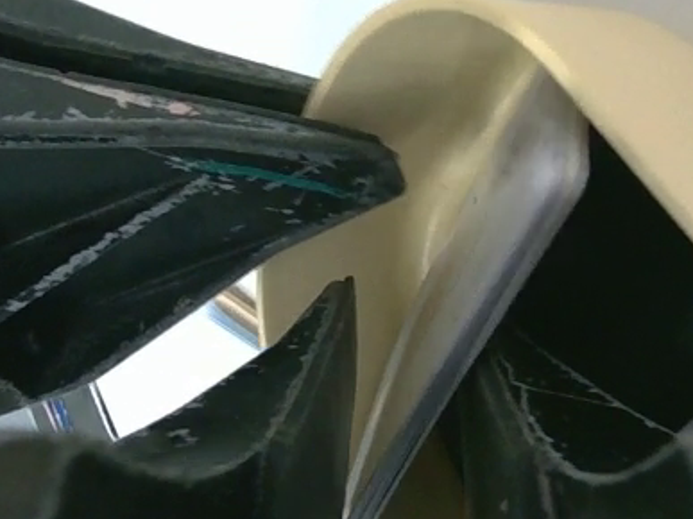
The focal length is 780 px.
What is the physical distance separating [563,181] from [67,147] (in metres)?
0.075

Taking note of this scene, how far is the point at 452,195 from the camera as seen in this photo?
0.157m

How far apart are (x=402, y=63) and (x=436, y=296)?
41mm

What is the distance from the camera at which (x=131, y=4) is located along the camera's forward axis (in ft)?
0.974

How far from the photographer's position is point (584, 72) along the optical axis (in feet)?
0.308

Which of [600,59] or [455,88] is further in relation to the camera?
[455,88]

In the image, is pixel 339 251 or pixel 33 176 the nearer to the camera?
pixel 33 176

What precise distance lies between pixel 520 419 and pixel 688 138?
0.042 meters

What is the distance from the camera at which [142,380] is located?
1.178 feet

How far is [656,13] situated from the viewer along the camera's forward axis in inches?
4.85

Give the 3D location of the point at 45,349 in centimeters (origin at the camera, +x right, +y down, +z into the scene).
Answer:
(-5.3, 1.6, 14.5)

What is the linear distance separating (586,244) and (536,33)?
53 millimetres

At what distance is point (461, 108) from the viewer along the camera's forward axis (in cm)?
14.5

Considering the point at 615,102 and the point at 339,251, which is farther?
the point at 339,251

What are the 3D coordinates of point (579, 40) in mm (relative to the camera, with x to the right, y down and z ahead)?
(32, -30, 101)

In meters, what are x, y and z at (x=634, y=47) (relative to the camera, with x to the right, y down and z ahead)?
(0.042, -0.031, 0.107)

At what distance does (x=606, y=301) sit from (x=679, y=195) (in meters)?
0.058

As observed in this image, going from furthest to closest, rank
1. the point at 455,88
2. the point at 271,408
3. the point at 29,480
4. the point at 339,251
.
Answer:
the point at 339,251
the point at 455,88
the point at 271,408
the point at 29,480

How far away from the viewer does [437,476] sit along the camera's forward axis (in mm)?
170

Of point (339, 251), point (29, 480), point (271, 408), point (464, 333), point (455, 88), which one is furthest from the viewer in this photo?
point (339, 251)

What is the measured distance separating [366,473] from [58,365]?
5.9 cm

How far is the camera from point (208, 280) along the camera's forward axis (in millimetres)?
146

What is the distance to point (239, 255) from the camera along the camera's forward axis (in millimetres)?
146
